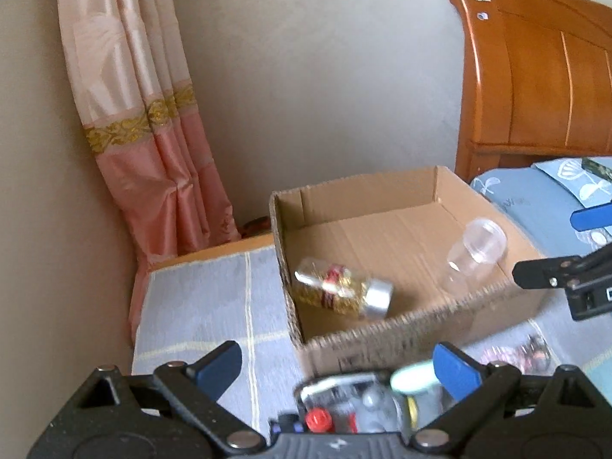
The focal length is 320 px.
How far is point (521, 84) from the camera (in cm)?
64.6
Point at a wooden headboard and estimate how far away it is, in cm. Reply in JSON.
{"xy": [565, 79], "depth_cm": 64.4}
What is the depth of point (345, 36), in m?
0.677
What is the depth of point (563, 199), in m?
0.664
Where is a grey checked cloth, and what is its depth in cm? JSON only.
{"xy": [204, 303], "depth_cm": 35.1}
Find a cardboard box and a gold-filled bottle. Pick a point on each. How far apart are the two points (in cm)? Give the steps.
Cardboard box: at (427, 221), depth ≈ 43.1 cm
Gold-filled bottle: at (342, 287), depth ≈ 28.5 cm
Difference in the image plane ≈ 14.7 cm
Depth difference = 43.1 - 28.5 = 14.6 cm
Straight-line distance = √(difference in the image plane² + depth difference²) = √(14.7² + 14.6²) = 20.7 cm
